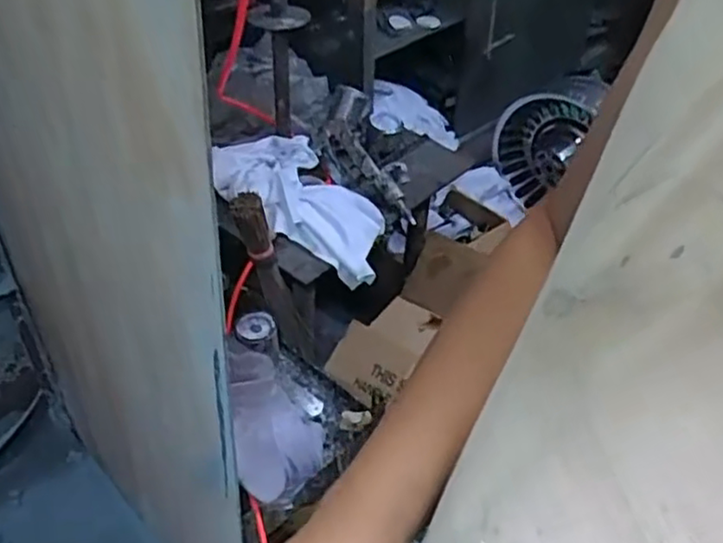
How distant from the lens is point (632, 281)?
212 mm

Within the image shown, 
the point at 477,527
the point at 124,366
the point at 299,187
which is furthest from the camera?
the point at 299,187

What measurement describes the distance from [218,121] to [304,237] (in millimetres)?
339

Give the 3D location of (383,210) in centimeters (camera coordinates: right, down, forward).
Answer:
(4.1, -11.3, 129.6)

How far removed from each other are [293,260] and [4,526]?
0.815m

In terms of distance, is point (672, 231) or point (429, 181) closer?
point (672, 231)

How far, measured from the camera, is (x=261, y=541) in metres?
0.992

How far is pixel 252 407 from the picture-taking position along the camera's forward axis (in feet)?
3.090

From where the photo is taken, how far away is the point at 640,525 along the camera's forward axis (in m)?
0.196

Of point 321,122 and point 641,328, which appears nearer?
point 641,328

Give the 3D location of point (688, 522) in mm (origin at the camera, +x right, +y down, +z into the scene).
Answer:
(86, 66, 183)

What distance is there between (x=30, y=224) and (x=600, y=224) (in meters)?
0.821

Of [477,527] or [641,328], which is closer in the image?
[641,328]

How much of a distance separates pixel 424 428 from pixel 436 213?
1.525 metres

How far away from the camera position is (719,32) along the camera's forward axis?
216 millimetres

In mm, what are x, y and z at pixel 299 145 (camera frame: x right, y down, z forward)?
(-124, -250, 1376)

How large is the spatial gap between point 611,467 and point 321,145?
1.223 metres

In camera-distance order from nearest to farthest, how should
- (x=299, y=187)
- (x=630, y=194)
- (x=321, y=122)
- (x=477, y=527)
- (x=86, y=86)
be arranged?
(x=630, y=194) → (x=477, y=527) → (x=86, y=86) → (x=299, y=187) → (x=321, y=122)

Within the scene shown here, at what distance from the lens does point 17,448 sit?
1388 mm

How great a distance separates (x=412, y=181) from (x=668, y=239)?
1.186 m

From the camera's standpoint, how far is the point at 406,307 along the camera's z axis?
1566mm

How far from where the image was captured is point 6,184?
0.899 metres

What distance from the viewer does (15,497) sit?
138.1 centimetres
